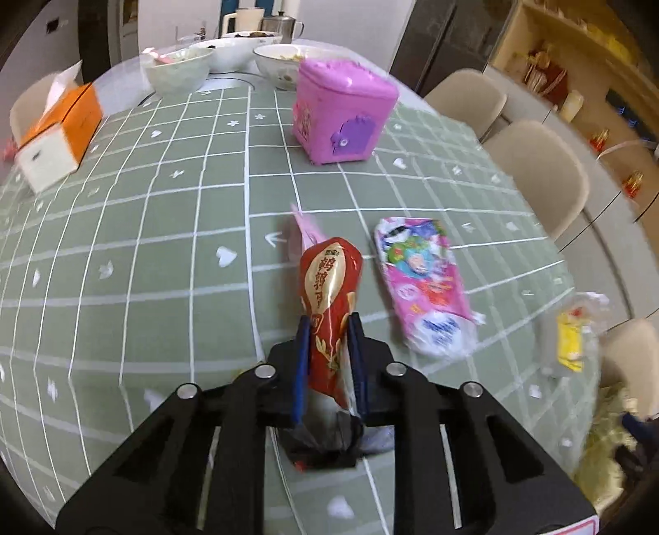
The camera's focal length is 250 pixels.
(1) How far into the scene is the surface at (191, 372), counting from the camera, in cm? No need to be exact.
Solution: I'd estimate 12 centimetres.
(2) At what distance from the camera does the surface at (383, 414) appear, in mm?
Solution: 64 millimetres or so.
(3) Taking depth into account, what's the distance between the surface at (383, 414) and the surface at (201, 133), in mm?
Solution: Approximately 296 millimetres.
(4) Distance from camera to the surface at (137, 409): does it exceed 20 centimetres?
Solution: no
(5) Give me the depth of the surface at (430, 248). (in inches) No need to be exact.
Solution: 8 inches or so.
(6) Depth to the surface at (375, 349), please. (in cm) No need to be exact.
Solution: It's roughly 9 centimetres from the lens.
